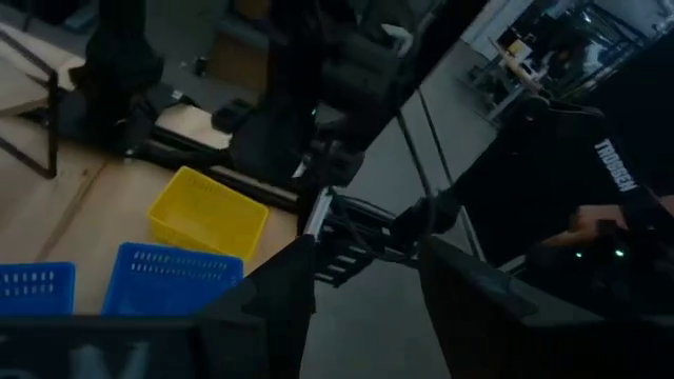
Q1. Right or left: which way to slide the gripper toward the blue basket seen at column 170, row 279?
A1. left

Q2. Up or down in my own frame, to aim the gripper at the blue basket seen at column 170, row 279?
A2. down

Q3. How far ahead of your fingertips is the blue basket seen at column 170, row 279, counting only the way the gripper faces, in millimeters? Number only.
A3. 302

